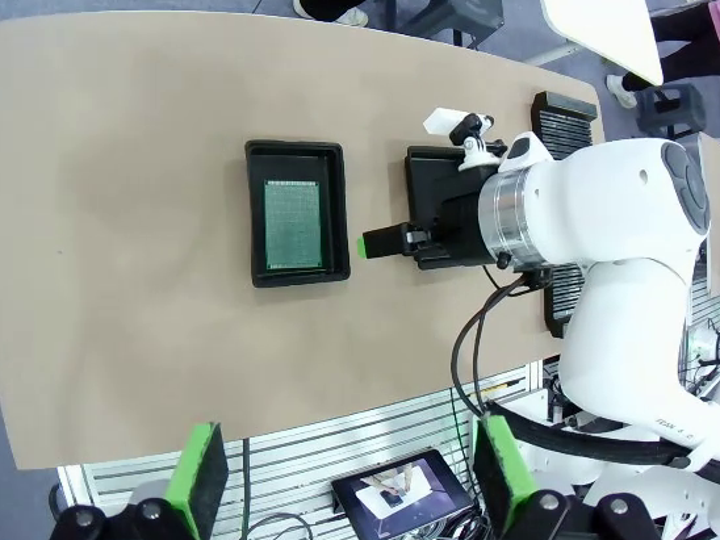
what is distance of the spot at <572, 267> to the camera
Tell me briefly. Answer: Maybe 35.3 inches.
Depth order question: does the spot at <598, 344> come after the BCB at <294, 206> going away from the camera? (yes/no) Answer: No
Which object, the spot at <522, 340> or the spot at <582, 259>, has more distance to the camera? Answer in a sentence. Answer: The spot at <522, 340> is deeper.
Of the spot at <590, 213> and the spot at <124, 342>, which has the smaller depth? Answer in a sentence. Answer: That's the spot at <590, 213>.
Estimate depth: the spot at <346, 522>. Tell me briefly. Answer: Maybe 33.4 inches.
